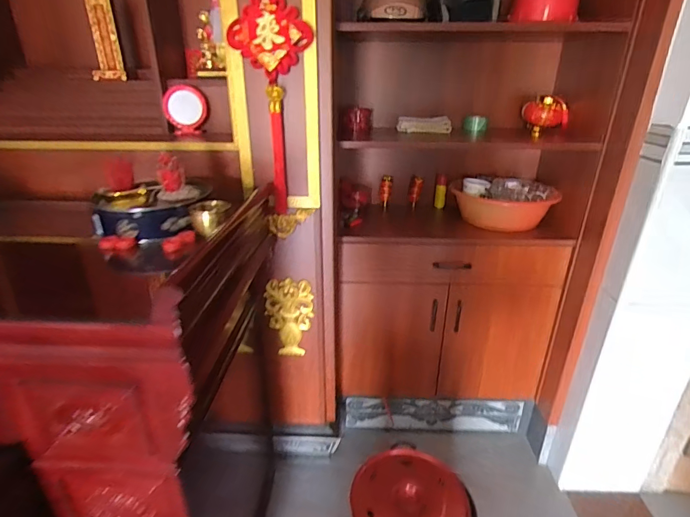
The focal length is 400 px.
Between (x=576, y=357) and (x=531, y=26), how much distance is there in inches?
41.96

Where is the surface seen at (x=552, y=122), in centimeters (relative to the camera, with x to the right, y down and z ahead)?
(72.3, -47.4, 139.7)

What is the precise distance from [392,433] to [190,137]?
4.621ft

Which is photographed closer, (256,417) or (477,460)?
(256,417)

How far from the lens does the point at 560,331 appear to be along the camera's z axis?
144.1 centimetres

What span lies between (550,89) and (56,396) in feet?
5.864

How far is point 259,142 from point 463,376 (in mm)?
1150

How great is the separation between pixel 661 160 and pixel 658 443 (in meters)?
0.978

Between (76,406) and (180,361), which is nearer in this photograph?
(180,361)

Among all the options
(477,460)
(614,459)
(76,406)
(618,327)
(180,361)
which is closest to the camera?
(180,361)

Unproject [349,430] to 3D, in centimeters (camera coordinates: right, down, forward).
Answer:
(1.8, 72.9, 169.0)

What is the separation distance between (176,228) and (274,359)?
2.157 ft

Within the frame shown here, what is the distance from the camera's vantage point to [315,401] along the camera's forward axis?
1450 mm

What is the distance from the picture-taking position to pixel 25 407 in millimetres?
666

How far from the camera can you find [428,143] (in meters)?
1.561

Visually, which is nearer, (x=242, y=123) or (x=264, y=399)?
(x=242, y=123)

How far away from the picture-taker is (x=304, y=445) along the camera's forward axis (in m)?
1.477

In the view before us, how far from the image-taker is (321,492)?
148.6 cm

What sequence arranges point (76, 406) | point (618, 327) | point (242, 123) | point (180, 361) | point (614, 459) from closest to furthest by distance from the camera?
point (180, 361) < point (76, 406) < point (242, 123) < point (618, 327) < point (614, 459)

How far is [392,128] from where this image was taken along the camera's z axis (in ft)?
5.106

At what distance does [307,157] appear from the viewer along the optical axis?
1.099m

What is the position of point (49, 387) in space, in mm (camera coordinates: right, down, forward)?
(-469, 205, 636)

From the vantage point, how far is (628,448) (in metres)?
1.365
